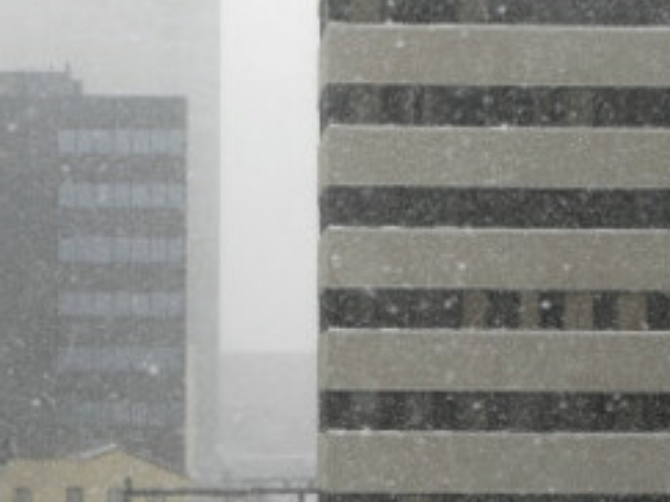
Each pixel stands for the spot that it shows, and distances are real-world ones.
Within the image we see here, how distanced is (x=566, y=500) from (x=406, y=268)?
8.95 metres

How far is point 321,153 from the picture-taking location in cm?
6631

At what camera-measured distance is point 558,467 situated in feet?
209

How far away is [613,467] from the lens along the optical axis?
63.8 metres

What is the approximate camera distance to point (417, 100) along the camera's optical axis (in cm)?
6420

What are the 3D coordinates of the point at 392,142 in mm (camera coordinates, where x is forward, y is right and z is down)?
(63782, 1805, -3430)

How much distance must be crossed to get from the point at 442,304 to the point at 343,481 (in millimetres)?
6430

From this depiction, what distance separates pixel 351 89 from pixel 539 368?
10.6 metres

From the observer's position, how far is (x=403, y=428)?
2499 inches

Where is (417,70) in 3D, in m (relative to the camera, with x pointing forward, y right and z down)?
(64.23, 2.59, -5.71)

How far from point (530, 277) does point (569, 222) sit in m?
2.14

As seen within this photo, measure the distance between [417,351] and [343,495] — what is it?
5.11 meters

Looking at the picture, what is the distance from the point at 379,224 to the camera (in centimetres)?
6366

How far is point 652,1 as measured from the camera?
6533 centimetres

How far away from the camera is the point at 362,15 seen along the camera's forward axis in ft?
212

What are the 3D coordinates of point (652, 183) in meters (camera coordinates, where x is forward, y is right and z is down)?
(64.49, 9.97, -2.10)

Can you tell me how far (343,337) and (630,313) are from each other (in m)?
9.24

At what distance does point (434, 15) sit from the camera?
2548 inches
